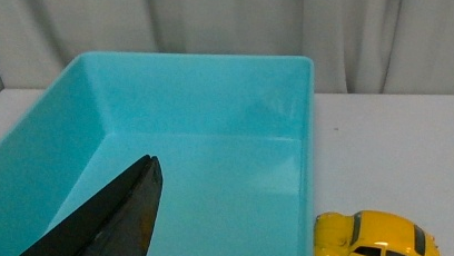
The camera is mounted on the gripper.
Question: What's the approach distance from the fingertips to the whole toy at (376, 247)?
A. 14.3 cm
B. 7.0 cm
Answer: A

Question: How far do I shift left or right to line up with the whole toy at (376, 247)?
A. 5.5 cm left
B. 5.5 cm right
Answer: B

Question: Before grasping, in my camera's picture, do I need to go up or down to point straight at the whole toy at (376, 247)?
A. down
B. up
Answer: A

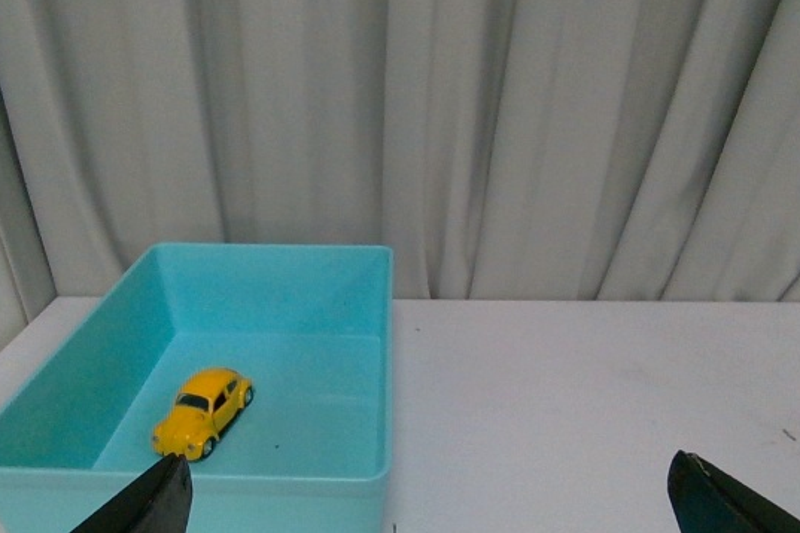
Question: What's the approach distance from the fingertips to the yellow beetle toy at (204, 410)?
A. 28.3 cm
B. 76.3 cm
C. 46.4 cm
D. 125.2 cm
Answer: A

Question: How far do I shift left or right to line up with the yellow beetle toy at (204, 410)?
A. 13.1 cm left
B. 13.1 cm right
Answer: A

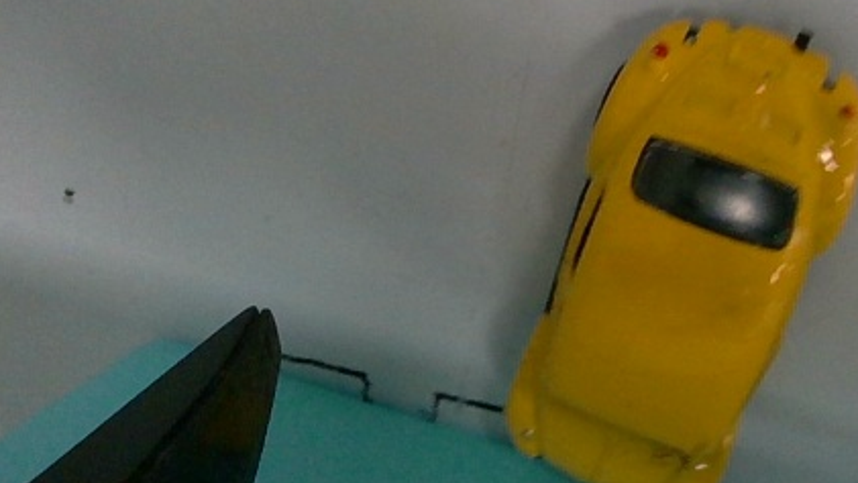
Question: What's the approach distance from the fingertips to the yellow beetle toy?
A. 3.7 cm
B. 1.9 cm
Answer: B

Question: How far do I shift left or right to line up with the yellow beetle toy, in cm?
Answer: 1.8 cm right

